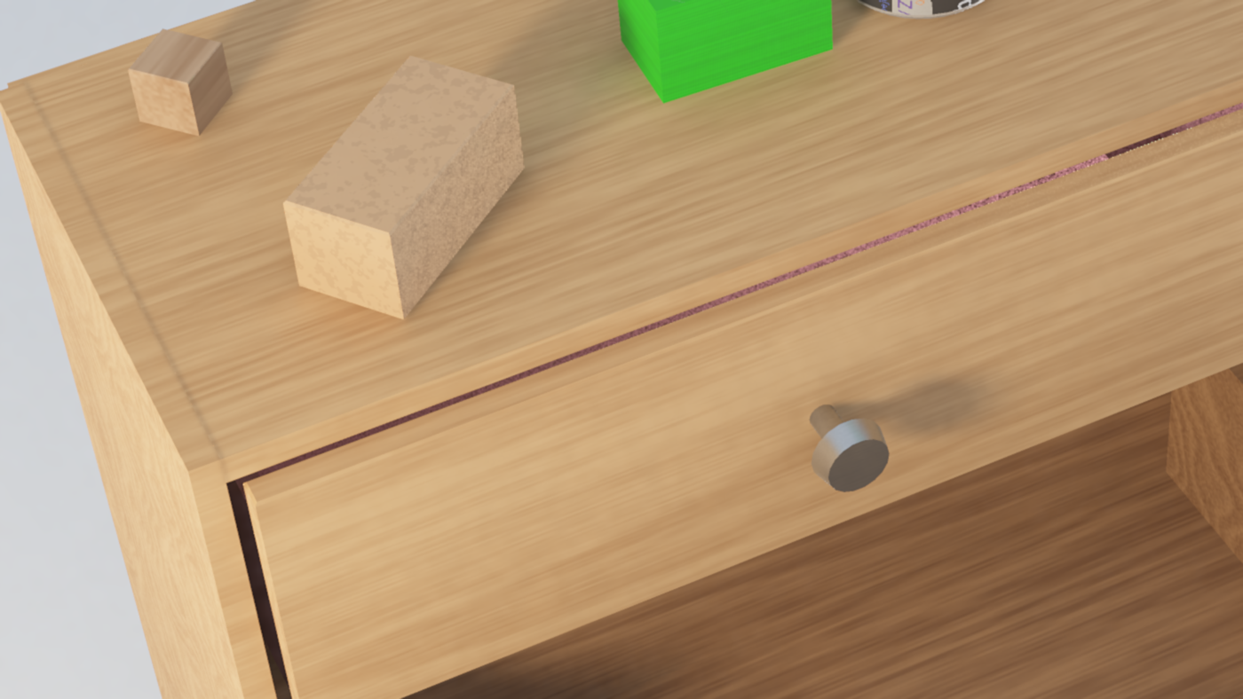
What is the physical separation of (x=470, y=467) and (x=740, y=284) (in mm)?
112

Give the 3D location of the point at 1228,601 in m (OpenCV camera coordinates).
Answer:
(0.248, 0.103, 1.291)

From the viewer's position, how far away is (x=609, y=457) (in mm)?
1080

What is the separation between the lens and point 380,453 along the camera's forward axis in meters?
1.034

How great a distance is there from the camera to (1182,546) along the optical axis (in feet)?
4.310

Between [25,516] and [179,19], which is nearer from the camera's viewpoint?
[25,516]

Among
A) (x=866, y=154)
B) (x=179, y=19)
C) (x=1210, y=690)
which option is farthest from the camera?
(x=179, y=19)

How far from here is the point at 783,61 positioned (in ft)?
3.737

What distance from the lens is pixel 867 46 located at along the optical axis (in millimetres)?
1144

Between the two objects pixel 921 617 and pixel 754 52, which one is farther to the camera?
pixel 921 617

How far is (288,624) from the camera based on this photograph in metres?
1.064

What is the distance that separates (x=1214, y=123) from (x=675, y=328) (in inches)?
8.38

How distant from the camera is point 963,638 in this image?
1287 mm

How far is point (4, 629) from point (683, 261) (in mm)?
582

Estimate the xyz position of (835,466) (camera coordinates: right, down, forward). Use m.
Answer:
(0.074, 0.040, 1.091)

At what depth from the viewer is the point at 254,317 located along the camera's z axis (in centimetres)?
106.6

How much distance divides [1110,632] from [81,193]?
45.7cm
